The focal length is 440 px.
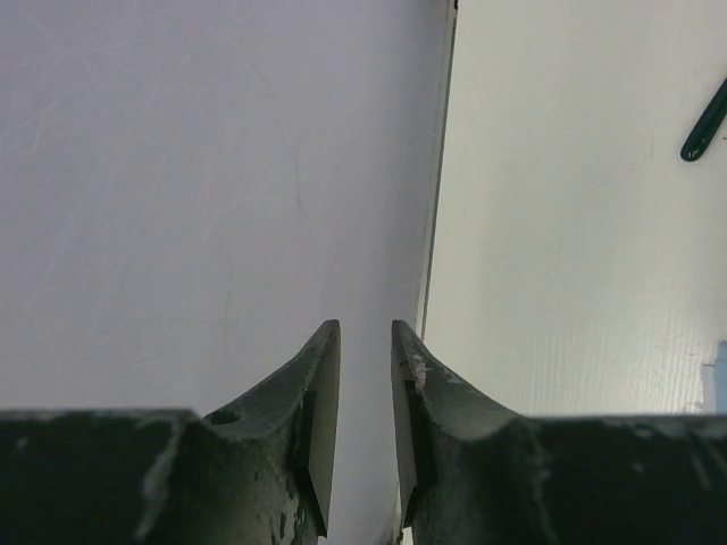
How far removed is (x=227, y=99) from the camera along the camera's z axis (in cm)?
38.0

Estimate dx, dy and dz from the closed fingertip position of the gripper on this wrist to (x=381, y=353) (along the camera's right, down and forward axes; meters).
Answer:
(0.015, 0.079, 0.380)

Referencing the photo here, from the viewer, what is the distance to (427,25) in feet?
1.76

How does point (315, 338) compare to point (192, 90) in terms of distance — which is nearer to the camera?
point (315, 338)

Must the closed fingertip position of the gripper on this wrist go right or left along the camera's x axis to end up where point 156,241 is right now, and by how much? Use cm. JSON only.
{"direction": "left", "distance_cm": 16.8}

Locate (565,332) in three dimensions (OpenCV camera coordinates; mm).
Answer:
(167, 52, 378)

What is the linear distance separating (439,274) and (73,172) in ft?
1.12

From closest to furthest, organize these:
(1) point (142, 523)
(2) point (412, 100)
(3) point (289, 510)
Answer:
(1) point (142, 523), (3) point (289, 510), (2) point (412, 100)

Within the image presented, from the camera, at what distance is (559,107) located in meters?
0.40

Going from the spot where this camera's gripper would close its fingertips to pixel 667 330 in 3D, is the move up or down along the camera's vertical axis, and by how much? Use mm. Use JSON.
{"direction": "down", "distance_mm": 25}

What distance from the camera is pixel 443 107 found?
0.54 meters

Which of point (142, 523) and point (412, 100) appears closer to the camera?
point (142, 523)

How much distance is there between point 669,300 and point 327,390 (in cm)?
32.1

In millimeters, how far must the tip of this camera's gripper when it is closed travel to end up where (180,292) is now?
268

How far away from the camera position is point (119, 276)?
0.34m

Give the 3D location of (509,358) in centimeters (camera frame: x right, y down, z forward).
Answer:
(13.0, 8.1, 41.3)

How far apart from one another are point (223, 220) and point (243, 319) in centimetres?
9.2

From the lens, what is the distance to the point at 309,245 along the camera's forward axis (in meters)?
0.45

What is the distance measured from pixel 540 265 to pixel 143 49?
370 millimetres

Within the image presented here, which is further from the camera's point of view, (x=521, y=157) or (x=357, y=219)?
(x=357, y=219)

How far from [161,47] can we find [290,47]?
0.12 metres

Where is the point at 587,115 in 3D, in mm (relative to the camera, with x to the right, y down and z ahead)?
(188, -135, 379)

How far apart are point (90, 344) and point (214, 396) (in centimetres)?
11.3

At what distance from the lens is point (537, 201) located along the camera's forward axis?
406mm

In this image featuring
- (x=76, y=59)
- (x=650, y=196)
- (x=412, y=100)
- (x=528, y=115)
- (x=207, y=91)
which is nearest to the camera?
(x=76, y=59)

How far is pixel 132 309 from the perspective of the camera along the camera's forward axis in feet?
1.12

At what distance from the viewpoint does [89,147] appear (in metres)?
0.31
